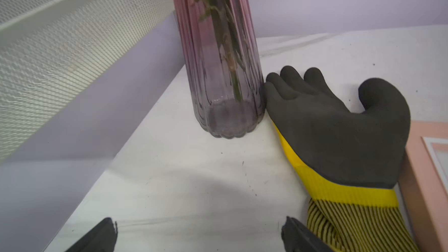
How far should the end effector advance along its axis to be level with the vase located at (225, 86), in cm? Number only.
15.2
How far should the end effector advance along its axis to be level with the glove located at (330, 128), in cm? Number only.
10.5
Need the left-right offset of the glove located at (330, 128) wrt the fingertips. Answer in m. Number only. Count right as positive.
0.140
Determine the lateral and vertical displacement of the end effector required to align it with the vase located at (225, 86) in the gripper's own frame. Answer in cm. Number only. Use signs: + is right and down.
(2.9, -3.7)
